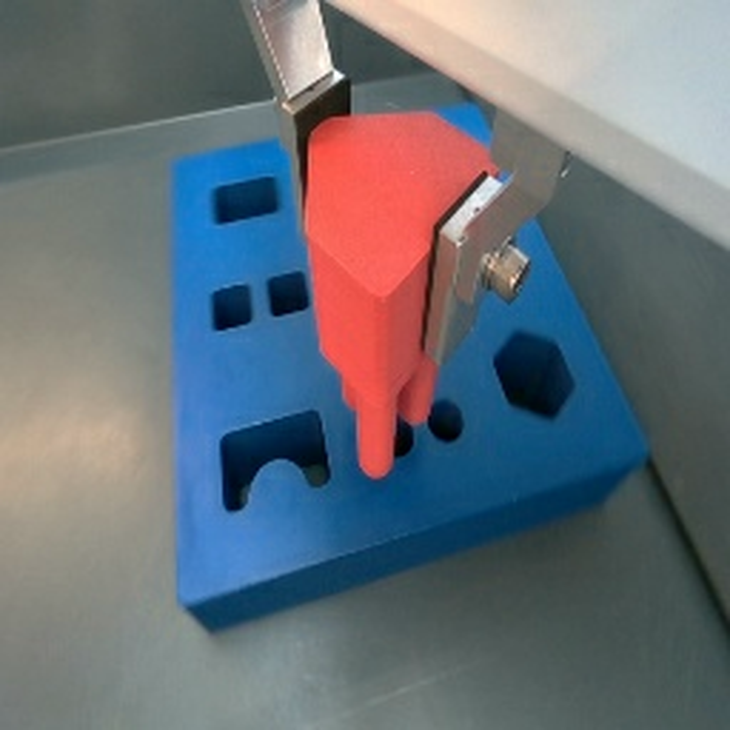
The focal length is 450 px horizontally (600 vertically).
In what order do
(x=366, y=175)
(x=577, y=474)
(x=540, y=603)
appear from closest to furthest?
(x=366, y=175), (x=577, y=474), (x=540, y=603)

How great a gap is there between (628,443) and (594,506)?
0.050 metres

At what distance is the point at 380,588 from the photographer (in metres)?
0.238

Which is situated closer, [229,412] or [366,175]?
[366,175]

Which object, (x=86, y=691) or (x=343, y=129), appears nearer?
(x=343, y=129)

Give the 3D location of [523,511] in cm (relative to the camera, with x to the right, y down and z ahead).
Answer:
(8.4, 5.6, 22.5)

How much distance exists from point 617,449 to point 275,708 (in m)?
0.193

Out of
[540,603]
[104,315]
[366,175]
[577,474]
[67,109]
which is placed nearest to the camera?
[366,175]

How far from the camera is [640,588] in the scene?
0.239 m

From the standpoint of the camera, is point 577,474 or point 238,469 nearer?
point 577,474

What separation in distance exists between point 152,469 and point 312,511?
4.65 inches

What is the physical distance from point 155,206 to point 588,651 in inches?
14.77

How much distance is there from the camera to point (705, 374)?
24.6cm

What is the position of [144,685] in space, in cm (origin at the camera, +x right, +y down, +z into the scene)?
(-10.5, 11.9, 21.7)

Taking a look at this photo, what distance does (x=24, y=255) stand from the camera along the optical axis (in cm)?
33.6

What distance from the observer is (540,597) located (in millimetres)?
237

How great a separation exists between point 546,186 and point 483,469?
13.9 cm

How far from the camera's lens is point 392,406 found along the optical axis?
0.151m

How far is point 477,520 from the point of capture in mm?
215

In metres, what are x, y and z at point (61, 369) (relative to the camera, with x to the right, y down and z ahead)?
(-0.196, 0.002, 0.293)

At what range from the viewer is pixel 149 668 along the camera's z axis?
0.724ft

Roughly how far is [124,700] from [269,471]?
0.364 ft

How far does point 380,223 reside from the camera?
11.1 centimetres
